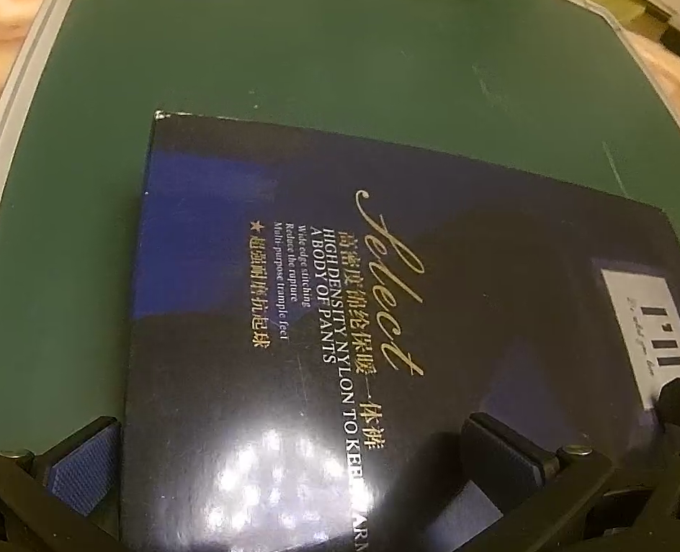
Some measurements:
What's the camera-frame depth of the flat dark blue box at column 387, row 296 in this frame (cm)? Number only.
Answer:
16.7
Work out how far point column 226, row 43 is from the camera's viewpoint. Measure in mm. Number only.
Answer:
293
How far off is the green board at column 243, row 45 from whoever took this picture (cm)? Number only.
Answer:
29.7
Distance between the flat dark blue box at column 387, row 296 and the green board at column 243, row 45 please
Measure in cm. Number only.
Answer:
20.7
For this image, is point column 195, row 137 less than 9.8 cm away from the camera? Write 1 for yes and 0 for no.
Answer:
0
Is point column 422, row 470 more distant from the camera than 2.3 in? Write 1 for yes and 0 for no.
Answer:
1
